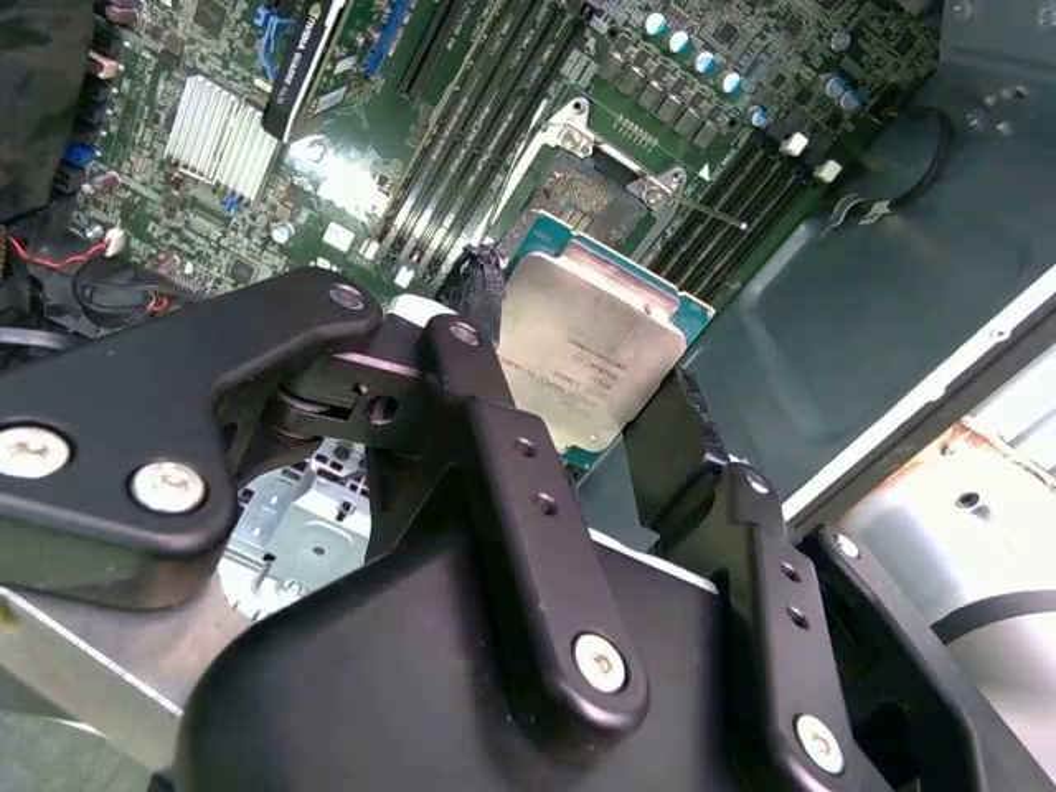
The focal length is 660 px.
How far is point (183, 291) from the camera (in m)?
0.343
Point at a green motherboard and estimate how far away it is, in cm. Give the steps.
Pixel: (365, 139)
Opposite edges: (99, 152), (858, 152)
Span in pixels = 858 - 99 = 759 px
Physical span: about 35.8 cm
Distance from the camera = focal length * physical span / span in pixels = 660 * 35.8 / 759 = 31.1 cm
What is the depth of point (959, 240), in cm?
21.5
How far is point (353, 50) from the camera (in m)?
0.243
